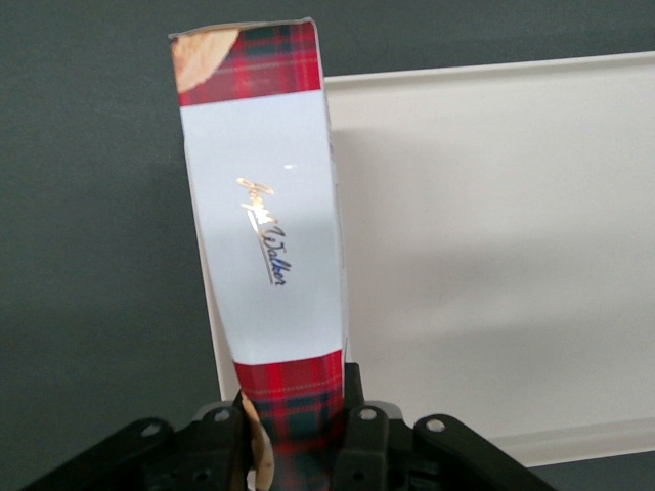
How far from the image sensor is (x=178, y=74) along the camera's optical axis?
0.341 ft

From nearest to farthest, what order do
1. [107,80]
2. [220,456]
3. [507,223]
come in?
1. [220,456]
2. [107,80]
3. [507,223]

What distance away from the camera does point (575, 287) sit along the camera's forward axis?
0.27m

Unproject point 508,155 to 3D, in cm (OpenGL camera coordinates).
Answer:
(11.4, 6.1, -25.4)

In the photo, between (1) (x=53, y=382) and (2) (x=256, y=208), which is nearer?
(2) (x=256, y=208)

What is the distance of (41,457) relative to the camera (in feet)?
0.85

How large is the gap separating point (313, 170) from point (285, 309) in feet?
0.13

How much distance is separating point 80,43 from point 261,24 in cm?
18.0

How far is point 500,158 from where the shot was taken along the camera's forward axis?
25.4 cm

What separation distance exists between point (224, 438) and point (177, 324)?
164 mm

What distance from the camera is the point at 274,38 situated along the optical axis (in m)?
0.10

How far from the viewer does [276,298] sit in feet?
0.36

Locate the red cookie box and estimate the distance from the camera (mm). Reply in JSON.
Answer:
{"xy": [266, 235], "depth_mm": 109}

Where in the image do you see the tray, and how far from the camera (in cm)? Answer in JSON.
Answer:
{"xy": [491, 256], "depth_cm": 26.2}

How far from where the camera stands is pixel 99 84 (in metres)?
0.23

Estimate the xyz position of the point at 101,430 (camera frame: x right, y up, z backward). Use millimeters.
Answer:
(-151, -118, -260)

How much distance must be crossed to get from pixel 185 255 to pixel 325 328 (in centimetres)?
16.4

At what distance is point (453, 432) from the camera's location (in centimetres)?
10.3
